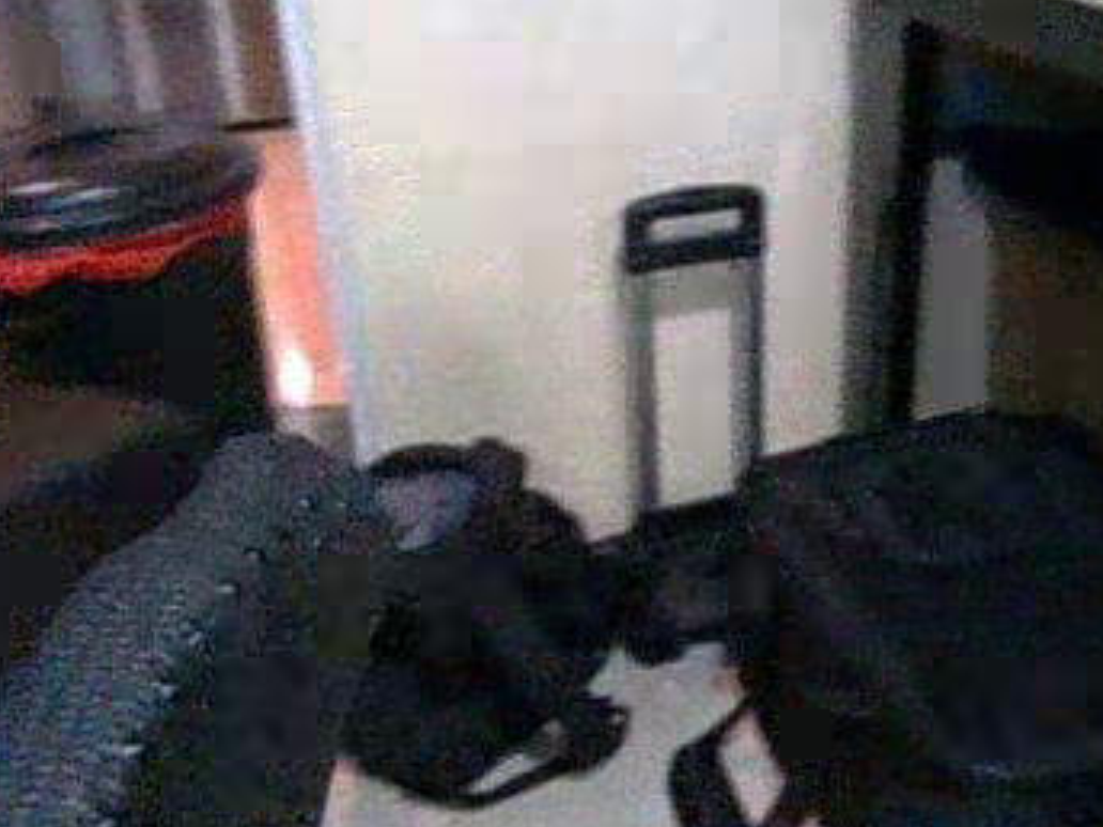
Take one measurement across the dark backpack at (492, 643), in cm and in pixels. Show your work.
Real size ≈ 30.0 cm
Opposite edges: (479, 805), (509, 447)
Size in pixels = √((509 - 479)² + (805 - 447)²) = 359 px
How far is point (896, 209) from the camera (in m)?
1.23
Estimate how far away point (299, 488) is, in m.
0.09
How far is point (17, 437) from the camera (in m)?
1.08
